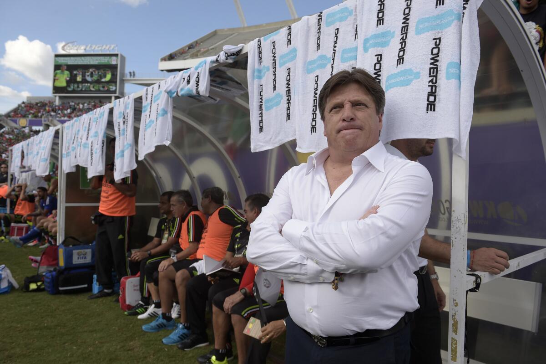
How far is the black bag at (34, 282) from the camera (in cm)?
629.7
